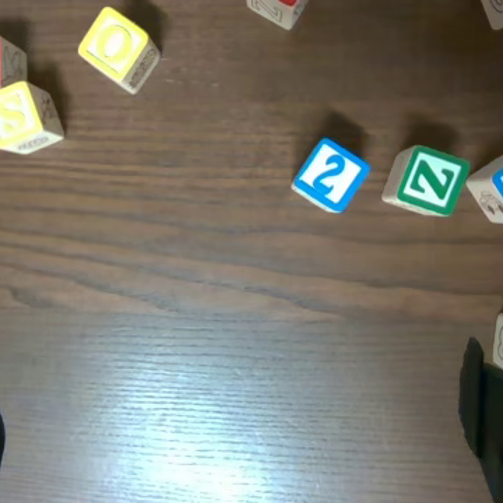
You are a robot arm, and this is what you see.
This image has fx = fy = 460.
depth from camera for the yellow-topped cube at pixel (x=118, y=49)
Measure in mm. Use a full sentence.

The distance between the lens and the yellow-topped cube at pixel (x=118, y=49) is 241 millimetres.

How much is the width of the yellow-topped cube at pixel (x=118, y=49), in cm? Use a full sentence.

The true width of the yellow-topped cube at pixel (x=118, y=49) is 4.0 centimetres.

